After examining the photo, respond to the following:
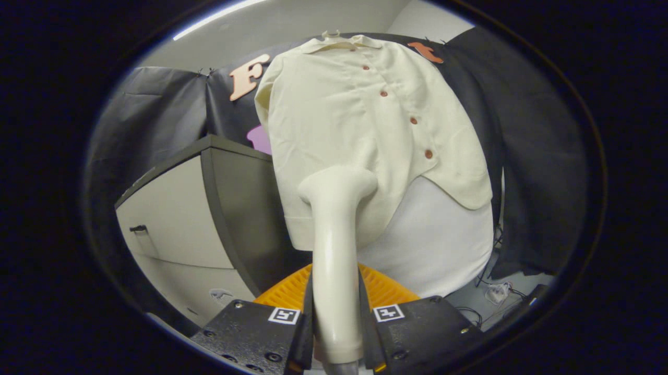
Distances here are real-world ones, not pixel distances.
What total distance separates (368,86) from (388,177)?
213 millimetres

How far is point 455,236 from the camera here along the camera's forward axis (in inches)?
9.75

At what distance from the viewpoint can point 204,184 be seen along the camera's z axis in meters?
0.14

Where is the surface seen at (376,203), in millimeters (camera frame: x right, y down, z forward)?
(59, 16, 257)

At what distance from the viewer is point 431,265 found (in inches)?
9.46

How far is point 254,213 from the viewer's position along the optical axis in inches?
8.15

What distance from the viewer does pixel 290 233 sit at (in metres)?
0.27

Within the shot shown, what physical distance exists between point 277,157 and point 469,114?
87.5 centimetres

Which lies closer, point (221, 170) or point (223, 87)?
point (221, 170)

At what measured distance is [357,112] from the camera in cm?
26.3

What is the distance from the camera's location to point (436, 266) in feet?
0.78

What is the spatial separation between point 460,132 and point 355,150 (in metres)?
0.23

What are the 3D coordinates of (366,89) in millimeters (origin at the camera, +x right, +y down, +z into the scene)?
(55, -231, 265)

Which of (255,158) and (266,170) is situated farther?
(266,170)

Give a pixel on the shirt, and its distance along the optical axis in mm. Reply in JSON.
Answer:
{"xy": [360, 135], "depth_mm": 262}

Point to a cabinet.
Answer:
(177, 219)

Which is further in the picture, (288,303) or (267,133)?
(267,133)

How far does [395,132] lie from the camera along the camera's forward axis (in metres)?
0.26

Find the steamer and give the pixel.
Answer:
(334, 250)

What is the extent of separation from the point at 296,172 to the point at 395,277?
0.26 m
